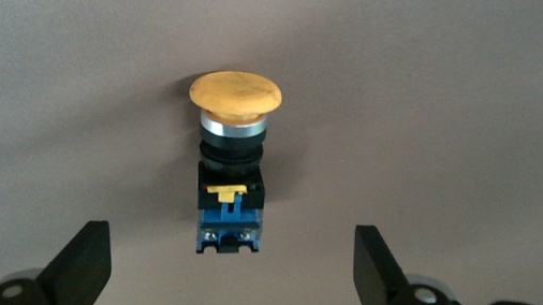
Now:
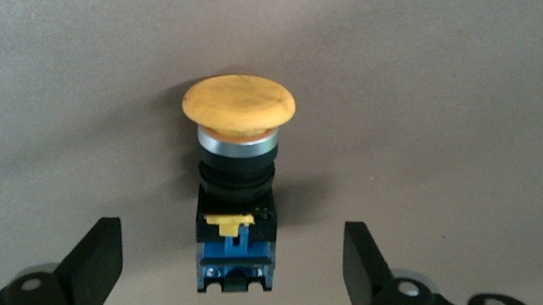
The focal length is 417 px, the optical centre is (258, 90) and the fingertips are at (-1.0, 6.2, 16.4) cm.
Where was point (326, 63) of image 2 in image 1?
[306, 63]
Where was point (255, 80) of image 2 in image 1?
[248, 75]
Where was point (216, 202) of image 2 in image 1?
[214, 175]
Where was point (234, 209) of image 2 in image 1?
[229, 181]
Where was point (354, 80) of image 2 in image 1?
[329, 77]
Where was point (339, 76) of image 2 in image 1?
[316, 74]
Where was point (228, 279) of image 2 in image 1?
[222, 242]
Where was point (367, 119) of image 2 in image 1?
[339, 110]
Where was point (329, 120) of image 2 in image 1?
[308, 110]
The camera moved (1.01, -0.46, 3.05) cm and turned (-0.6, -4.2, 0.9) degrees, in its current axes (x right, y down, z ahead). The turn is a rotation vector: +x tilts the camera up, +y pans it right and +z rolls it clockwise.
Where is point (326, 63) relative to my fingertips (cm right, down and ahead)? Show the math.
Match in image 1: (306, 63)
Lens distortion: small
Without the rotation = (306, 63) rotated by (0.6, 4.2, -0.9) degrees = (337, 57)
Disparity in x = 337 − 326 = 11 px
Pixels from centre = 337 − 258 = 79 px
Depth = (focal length × move right − pixels from centre × move ahead) / disparity = (417 × 1.01 − 79 × 3.05) / 11 = (421.17 − 240.95) / 11 = 180.22 / 11 = 16.4 cm
Right of the camera = (x − centre x) × depth / focal length = (326 − 258) × 16.4 / 417 = 2.7 cm
Down from the camera = (y − centre y) × depth / focal length = (63 − 90) × 16.4 / 417 = -1.1 cm
Offset = (right, down, depth) − fingertips = (2.7, -1.1, 16.4) − (-1.0, 6.2, 16.4) = (3.7, -7.3, 0.0) cm
Would the fingertips close on that exact spot? no
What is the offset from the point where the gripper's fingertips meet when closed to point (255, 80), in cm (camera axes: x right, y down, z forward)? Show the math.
Match in image 1: (248, 75)
Lens distortion: small
Without the rotation = (248, 75) rotated by (0.6, 4.2, -0.9) degrees = (278, 71)
Disparity in x = 278 − 255 = 23 px
Pixels from centre = 278 − 258 = 20 px
Depth = (focal length × move right − pixels from centre × move ahead) / disparity = (417 × 1.01 − 20 × 3.05) / 23 = (421.17 − 61) / 23 = 360.17 / 23 = 15.7 cm
Right of the camera = (x − centre x) × depth / focal length = (255 − 258) × 15.7 / 417 = -0.1 cm
Down from the camera = (y − centre y) × depth / focal length = (80 − 90) × 15.7 / 417 = -0.4 cm
Offset = (right, down, depth) − fingertips = (-0.1, -0.4, 15.7) − (-1.0, 6.2, 16.4) = (0.9, -6.6, -0.7) cm
Would the fingertips close on that exact spot? no
